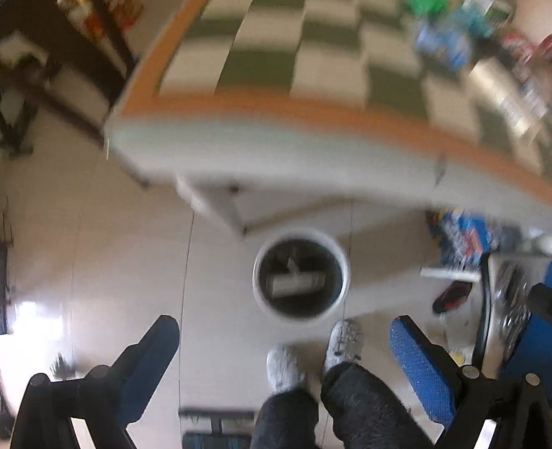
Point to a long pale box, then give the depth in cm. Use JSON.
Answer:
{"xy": [296, 285], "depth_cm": 72.5}

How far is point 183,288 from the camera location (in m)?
0.886

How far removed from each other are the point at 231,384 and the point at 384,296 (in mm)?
672

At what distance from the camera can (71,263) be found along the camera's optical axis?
896mm

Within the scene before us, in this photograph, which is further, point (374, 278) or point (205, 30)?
point (374, 278)

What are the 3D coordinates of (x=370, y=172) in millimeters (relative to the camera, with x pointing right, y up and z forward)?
(94, 53, 240)

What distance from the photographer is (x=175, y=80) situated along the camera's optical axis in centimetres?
22.2

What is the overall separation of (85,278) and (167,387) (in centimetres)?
58.9

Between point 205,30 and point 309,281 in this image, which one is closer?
point 205,30

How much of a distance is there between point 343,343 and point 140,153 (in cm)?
79.3

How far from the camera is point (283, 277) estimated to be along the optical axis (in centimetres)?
69.8

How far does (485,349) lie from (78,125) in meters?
1.221

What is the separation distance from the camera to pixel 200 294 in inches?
34.77

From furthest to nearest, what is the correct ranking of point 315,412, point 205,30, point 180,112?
point 315,412 → point 205,30 → point 180,112

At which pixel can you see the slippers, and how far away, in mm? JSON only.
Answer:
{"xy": [343, 344], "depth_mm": 762}

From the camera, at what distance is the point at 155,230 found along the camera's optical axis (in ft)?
3.062

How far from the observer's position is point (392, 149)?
8.17 inches

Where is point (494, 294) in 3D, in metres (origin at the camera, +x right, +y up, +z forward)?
(0.557, -0.166, 0.459)

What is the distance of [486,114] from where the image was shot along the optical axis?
227 mm
